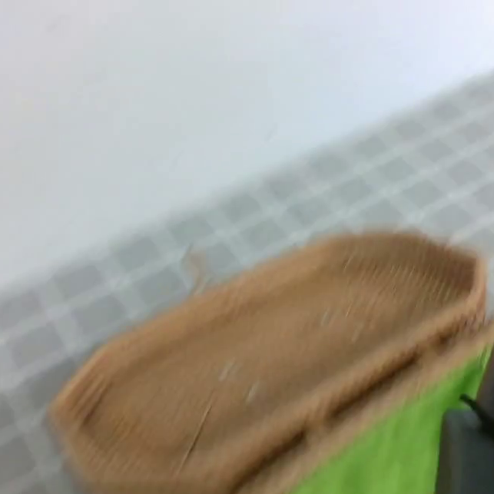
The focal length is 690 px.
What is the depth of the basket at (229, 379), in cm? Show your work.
Real size ≈ 29.0 cm
Edges: (80, 478), (453, 248)
Apparent size = √((453 − 80)² + (478 − 248)²) = 438 px
Depth = focal length × real size ÷ apparent size = 690 × 29.0 ÷ 438 = 45.7 cm
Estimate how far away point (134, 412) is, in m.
0.423
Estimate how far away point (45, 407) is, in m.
0.475
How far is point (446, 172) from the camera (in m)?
0.642
